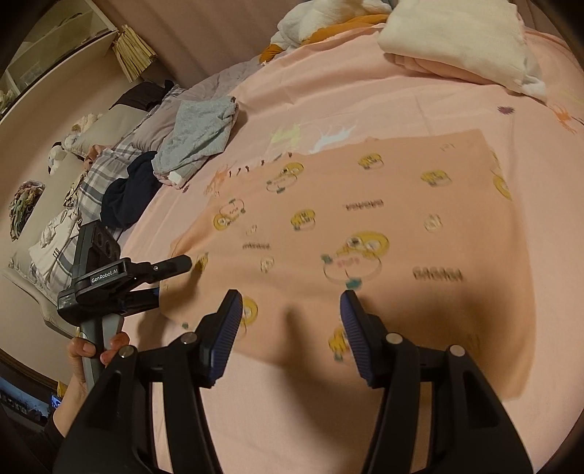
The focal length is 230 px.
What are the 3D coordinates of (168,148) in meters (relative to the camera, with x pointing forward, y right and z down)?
(0.520, -0.349, -0.253)

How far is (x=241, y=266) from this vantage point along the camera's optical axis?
0.202m

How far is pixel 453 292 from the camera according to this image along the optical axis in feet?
0.339

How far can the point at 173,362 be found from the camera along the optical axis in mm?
60

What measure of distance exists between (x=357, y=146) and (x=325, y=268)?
0.148 m

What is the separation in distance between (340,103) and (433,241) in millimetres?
303

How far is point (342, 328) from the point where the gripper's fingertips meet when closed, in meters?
0.039

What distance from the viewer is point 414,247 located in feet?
0.430

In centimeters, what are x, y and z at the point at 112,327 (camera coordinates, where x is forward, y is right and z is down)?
(16.4, -18.9, 9.4)

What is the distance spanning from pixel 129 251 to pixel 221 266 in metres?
0.424

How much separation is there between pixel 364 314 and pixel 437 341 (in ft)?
0.173

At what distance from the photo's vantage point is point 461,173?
0.448ft

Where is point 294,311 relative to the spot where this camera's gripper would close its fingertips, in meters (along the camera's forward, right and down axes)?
(0.032, 0.000, 0.017)

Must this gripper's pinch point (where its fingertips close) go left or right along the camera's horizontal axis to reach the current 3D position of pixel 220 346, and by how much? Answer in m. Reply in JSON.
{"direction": "left", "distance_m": 0.030}

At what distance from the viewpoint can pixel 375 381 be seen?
62 mm

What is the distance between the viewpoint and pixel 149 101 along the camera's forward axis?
35.21 inches

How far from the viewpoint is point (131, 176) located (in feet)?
1.735

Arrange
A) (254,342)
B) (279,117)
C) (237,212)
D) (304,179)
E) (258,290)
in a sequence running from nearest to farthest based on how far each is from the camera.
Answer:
1. (254,342)
2. (258,290)
3. (304,179)
4. (237,212)
5. (279,117)

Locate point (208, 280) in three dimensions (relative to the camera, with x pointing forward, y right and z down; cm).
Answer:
(21.9, -8.9, 4.4)

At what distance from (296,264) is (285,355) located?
70 mm

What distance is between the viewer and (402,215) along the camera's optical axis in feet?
0.492

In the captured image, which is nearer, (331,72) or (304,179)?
(304,179)

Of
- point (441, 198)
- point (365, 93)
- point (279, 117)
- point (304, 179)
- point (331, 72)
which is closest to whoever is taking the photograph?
point (441, 198)

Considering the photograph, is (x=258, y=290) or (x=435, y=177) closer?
(x=435, y=177)

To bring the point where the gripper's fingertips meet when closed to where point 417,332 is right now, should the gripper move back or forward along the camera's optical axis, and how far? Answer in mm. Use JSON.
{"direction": "back", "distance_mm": 26}

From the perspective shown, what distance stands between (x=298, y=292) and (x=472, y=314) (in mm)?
125

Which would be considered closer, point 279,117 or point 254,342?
point 254,342
